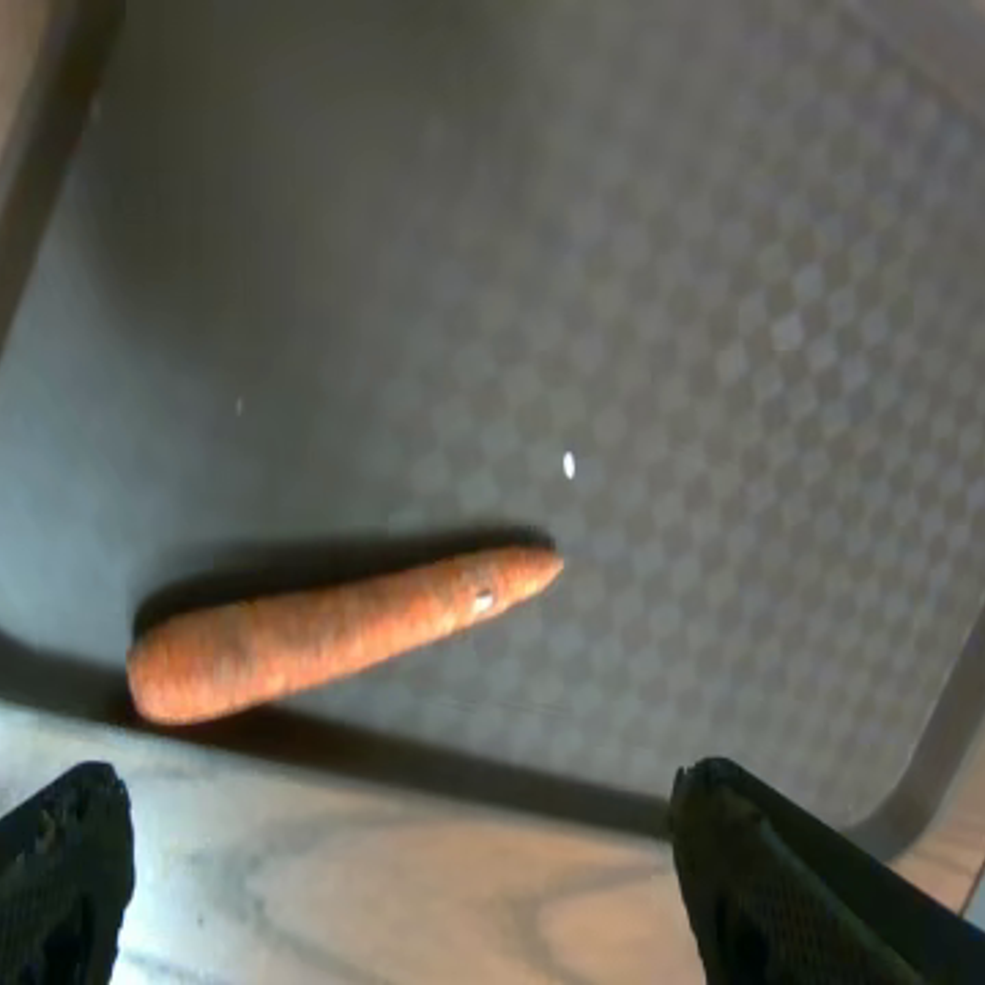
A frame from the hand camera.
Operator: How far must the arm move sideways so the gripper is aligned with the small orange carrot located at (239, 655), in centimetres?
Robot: 4.0 cm left
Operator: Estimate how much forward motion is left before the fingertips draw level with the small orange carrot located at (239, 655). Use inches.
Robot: approx. 4.6 in
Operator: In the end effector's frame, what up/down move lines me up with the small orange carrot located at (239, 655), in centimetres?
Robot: 6.6 cm down
